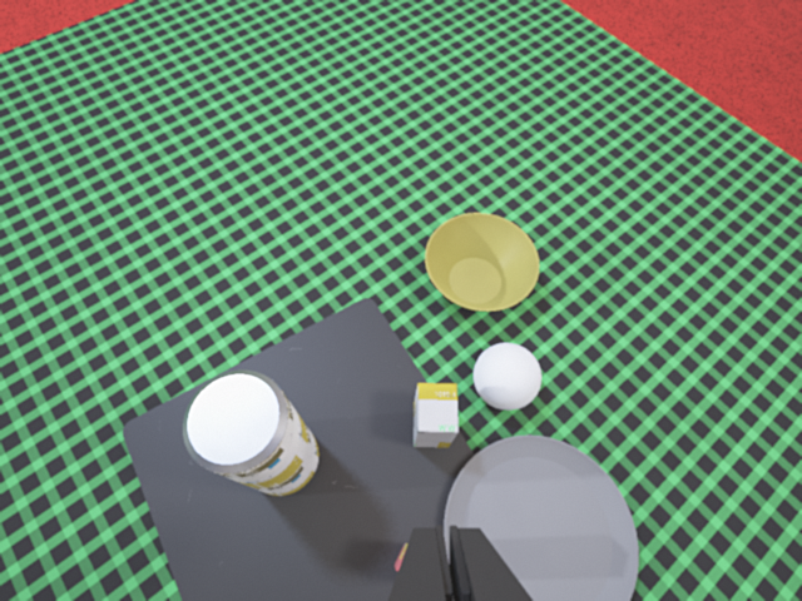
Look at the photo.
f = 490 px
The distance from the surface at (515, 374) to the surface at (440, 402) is 6.2 cm.
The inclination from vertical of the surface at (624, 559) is 62 degrees.
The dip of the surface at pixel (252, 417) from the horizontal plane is 0 degrees.
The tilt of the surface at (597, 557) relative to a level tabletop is 0 degrees.
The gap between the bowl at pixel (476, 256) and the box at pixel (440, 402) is 7.0 cm.
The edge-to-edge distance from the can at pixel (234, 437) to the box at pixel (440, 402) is 7.2 cm.
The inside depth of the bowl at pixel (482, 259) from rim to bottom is 3.6 cm.
